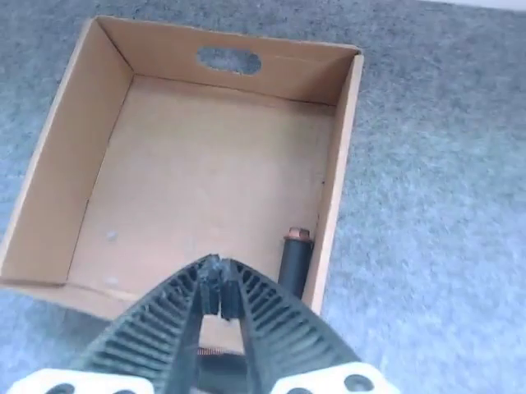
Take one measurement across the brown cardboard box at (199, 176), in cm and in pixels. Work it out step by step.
Real size ≈ 18.9 cm
Opposite edges: (36, 149), (339, 200)
Size in pixels = √((339 - 36)² + (200 - 149)²) = 307 px
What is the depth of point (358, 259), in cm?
26.1
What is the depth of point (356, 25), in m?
0.301
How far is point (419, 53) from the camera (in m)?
0.289
